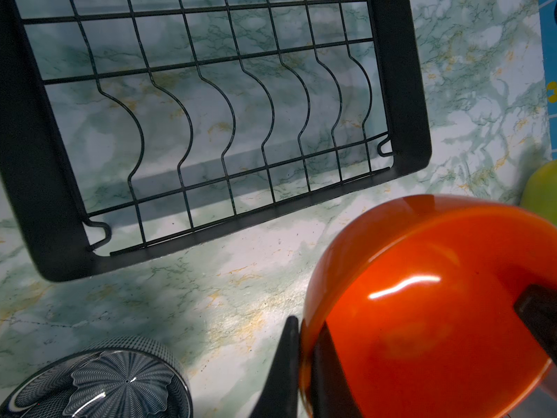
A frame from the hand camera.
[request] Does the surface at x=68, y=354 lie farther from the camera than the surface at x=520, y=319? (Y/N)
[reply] Y
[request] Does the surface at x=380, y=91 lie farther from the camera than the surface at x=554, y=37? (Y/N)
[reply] N
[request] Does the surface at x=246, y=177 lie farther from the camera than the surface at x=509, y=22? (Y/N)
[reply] N
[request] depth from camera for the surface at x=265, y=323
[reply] 25.3 centimeters
